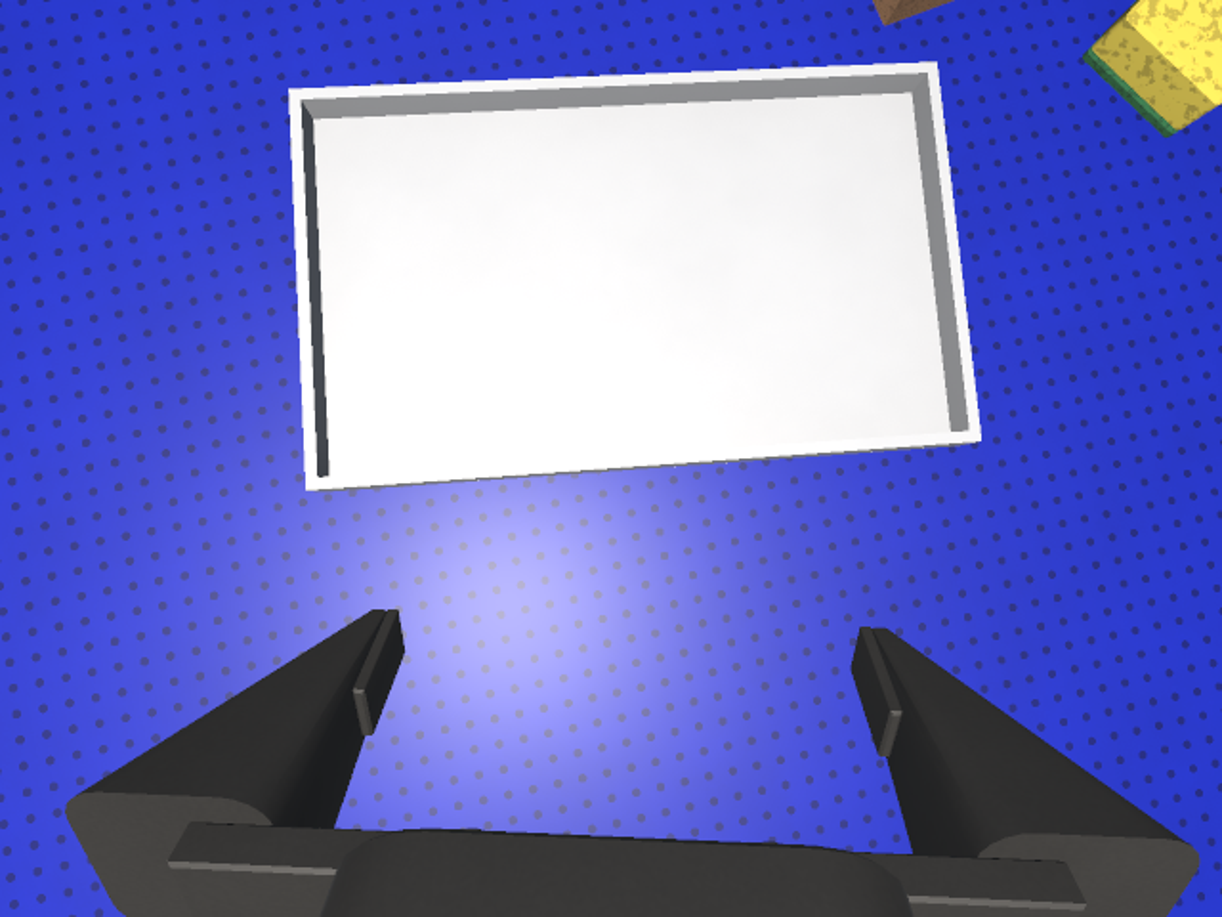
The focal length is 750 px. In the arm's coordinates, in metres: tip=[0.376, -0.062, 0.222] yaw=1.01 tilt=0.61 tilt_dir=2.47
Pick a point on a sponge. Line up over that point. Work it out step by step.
Sponge: at (1163, 60)
Spot straight below the gripper: (594, 572)
Error right in the picture ≈ 0.249 m
Error up in the picture ≈ 0.238 m
Picture right, in the arm's axes = (cos(yaw), sin(yaw)) = (cos(1.01), sin(1.01)) = (0.532, 0.847)
Picture up, in the arm's axes = (-sin(yaw), cos(yaw)) = (-0.847, 0.532)
Move = error right * picture right + error up * picture up = 0.249 * (0.532, 0.847) + 0.238 * (-0.847, 0.532) = (-0.069, 0.338) m
New position = tip + move = (0.376, -0.062) + (-0.069, 0.338) = (0.307, 0.276) m
Distance to move = sqrt((-0.069)^2 + 0.338^2) = 0.345 m
Already lined up (within 0.02 m)? 0.345 >= 0.02, so no
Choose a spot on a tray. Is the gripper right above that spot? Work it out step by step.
Tray: at (625, 274)
Spot straight below the gripper: (594, 572)
Error right in the picture ≈ 0.009 m
Error up in the picture ≈ 0.136 m
Picture right, in the arm's axes = (cos(yaw), sin(yaw)) = (cos(1.01), sin(1.01)) = (0.532, 0.847)
Picture up, in the arm's axes = (-sin(yaw), cos(yaw)) = (-0.847, 0.532)
Move = error right * picture right + error up * picture up = 0.009 * (0.532, 0.847) + 0.136 * (-0.847, 0.532) = (-0.110, 0.080) m
New position = tip + move = (0.376, -0.062) + (-0.110, 0.080) = (0.266, 0.018) m
Distance to move = sqrt((-0.110)^2 + 0.080^2) = 0.136 m
Lined up (within 0.02 m)? 0.136 >= 0.02, so no
